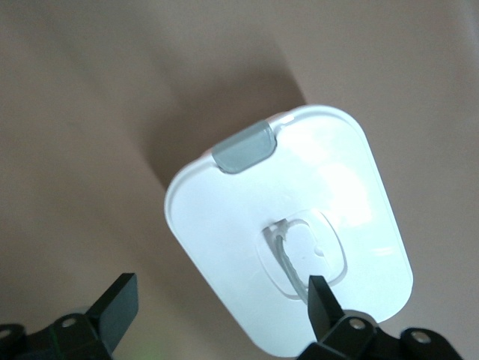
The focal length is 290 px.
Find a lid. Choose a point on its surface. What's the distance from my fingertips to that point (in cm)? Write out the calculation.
Where the fingertips would meet: pixel (223, 293), depth ≈ 16.4 cm
Lid: pixel (285, 204), depth ≈ 31.8 cm
Forward = object depth − fingertip depth = 31.8 − 16.4 = 15.4 cm
Right of the fingertips ≈ 5.8 cm
Down from the fingertips ≈ -3.9 cm
Total distance = √(forward² + right² + down²) = √(15.4² + 5.8² + (-3.9)²) = 16.9 cm
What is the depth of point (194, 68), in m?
0.396
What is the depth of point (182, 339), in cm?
57.3
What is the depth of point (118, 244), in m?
0.483
